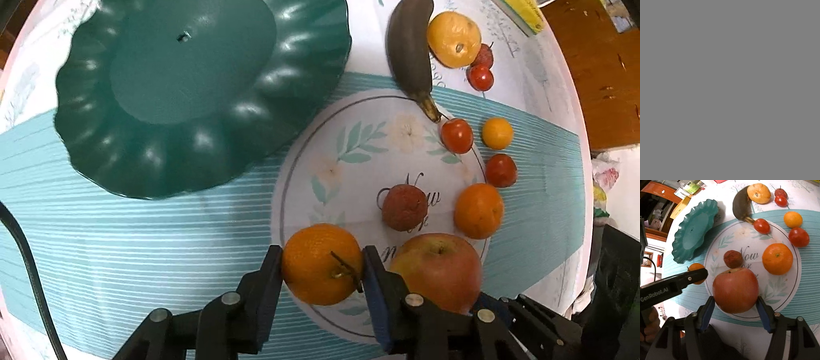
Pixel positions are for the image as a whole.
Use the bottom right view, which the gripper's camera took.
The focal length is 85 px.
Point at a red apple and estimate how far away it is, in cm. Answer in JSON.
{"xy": [736, 290], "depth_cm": 9.1}
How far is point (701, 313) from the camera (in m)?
0.077
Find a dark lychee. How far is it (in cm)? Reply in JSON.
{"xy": [733, 259], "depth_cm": 13.5}
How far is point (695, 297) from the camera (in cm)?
21.1
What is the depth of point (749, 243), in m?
0.149
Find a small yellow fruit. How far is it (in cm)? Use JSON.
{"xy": [793, 219], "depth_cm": 9.0}
